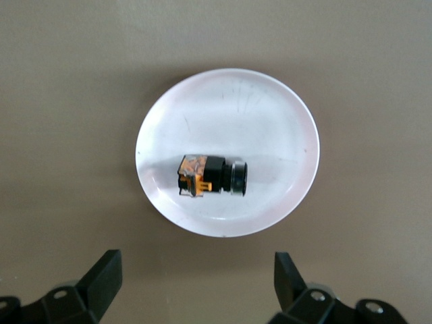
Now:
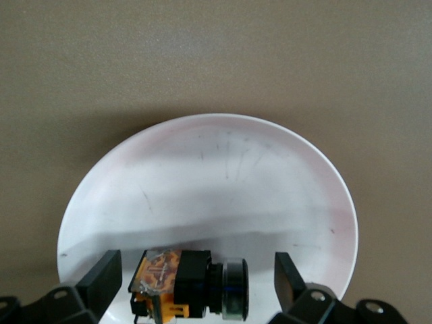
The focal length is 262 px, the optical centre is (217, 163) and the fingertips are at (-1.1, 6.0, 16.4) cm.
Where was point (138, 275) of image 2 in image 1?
[182, 166]
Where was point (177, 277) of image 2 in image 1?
[205, 168]
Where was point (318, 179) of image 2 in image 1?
[297, 115]
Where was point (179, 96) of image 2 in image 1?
[209, 55]
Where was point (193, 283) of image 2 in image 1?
[214, 171]
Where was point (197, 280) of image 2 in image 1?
[217, 170]
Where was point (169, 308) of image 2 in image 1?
[200, 184]
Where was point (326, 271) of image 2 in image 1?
[299, 177]
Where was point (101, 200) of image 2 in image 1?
[159, 122]
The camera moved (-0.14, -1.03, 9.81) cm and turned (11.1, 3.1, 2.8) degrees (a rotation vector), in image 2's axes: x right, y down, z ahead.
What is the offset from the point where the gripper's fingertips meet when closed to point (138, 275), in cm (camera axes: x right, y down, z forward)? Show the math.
In image 1: (182, 166)
Lens distortion: small
Corrected for the turn = (182, 166) rotated by (-11.1, -3.1, -2.8) degrees = (168, 220)
Parallax in y = 220 − 275 = -55 px
Pixels from centre = 220 − 163 = 57 px
Depth = (focal length × move down − pixels from centre × move ahead) ÷ parallax = (262 × (-1.03) − 57 × 9.81) ÷ (-55) = (-269.86 − 559.17) ÷ (-55) = -829.03 ÷ (-55) = 15.1 cm
Right of the camera ≈ -4.6 cm
Down from the camera ≈ 6.6 cm
Offset = (right, down, depth) − fingertips = (-4.6, 6.6, 15.1) − (-1.1, 6.0, 16.4) = (-3.5, 0.6, -1.3) cm
Between the fingers? maybe
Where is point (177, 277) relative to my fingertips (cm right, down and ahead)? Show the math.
In image 1: (205, 168)
Lens distortion: small
Corrected for the turn = (205, 168) rotated by (-11.1, -3.1, -2.8) degrees = (192, 221)
Parallax in y = 221 − 277 = -56 px
Pixels from centre = 221 − 163 = 58 px
Depth = (focal length × move down − pixels from centre × move ahead) ÷ parallax = (262 × (-1.03) − 58 × 9.81) ÷ (-56) = (-269.86 − 568.98) ÷ (-56) = -838.84 ÷ (-56) = 15.0 cm
Right of the camera = (x − centre x) × depth ÷ focal length = (177 − 217) × 15.0 ÷ 262 = -2.3 cm
Down from the camera = (y − centre y) × depth ÷ focal length = (277 − 163) × 15.0 ÷ 262 = 6.5 cm
Offset = (right, down, depth) − fingertips = (-2.3, 6.5, 15.0) − (-1.1, 6.0, 16.4) = (-1.2, 0.5, -1.4) cm
Between the fingers? yes
